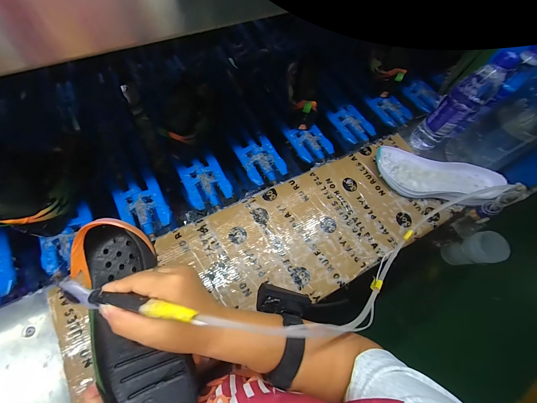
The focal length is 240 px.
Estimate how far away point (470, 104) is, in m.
0.473
